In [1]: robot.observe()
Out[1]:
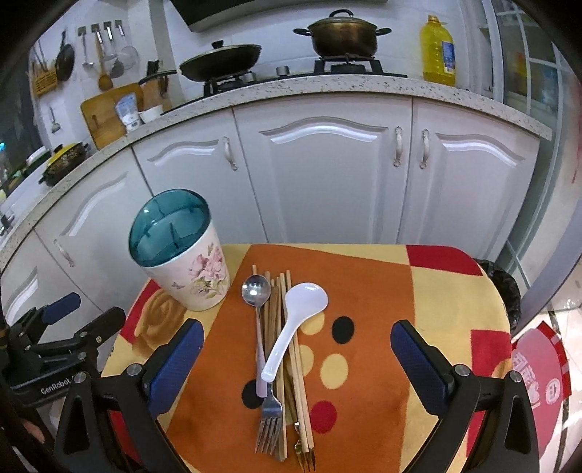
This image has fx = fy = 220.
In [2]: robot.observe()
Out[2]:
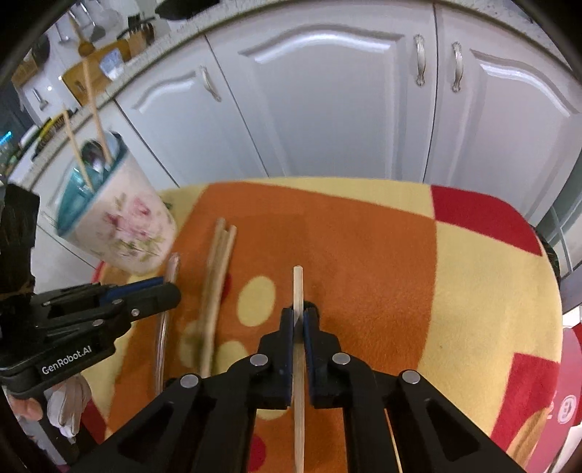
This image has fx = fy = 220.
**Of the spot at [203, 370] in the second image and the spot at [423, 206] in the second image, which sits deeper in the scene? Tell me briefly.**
The spot at [423, 206] in the second image, I'd say.

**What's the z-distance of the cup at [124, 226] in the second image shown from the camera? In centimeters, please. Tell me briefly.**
Maybe 16.5 cm.

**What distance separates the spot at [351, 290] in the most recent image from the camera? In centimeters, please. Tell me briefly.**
Around 15.8 cm.

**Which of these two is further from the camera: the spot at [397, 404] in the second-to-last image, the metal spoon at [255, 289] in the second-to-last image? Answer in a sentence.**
That would be the metal spoon at [255, 289] in the second-to-last image.

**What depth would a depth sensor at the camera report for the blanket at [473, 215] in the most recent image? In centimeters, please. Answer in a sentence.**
I'd say 15.6 cm.

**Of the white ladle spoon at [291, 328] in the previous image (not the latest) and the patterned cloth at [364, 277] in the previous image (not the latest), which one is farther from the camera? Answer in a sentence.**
The patterned cloth is further away.

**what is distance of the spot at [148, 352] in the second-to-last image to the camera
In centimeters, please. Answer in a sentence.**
The depth is 25.9 cm.

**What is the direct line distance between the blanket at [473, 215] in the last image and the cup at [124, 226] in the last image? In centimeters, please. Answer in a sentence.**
I get 32.6 cm.

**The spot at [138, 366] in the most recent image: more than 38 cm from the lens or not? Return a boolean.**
False

